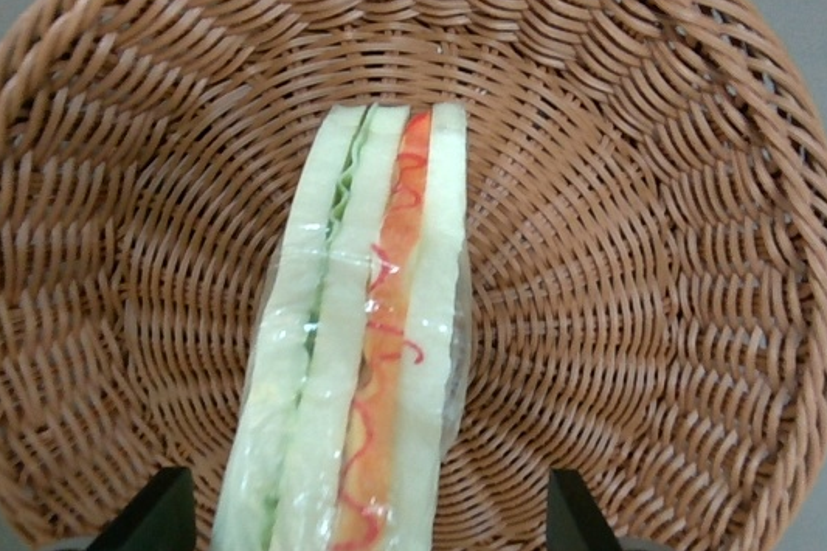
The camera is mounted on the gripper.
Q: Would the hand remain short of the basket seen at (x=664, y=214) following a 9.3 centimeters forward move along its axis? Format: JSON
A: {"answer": false}
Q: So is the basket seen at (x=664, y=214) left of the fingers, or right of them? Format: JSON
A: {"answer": "right"}
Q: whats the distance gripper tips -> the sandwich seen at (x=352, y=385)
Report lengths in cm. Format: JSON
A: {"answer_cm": 3.4}
